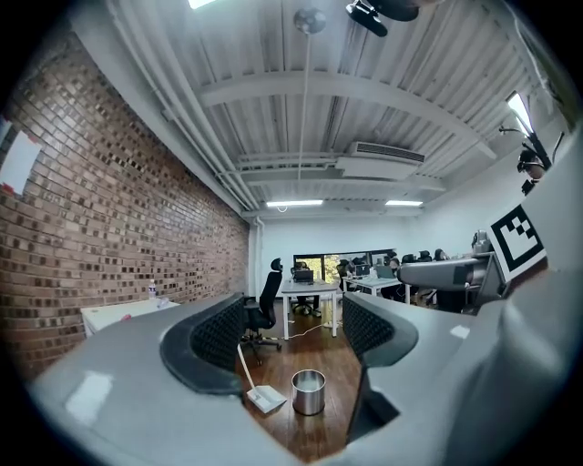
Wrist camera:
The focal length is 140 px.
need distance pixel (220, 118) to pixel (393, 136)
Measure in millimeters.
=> 2609 millimeters
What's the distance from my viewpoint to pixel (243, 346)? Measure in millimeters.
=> It's roughly 1372 millimeters from the lens.
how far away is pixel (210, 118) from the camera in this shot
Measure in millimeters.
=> That's 1374 millimeters.
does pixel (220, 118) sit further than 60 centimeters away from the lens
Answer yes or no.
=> Yes
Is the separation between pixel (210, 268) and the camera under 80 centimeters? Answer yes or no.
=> No
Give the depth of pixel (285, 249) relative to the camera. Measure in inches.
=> Estimated at 161.3 inches.
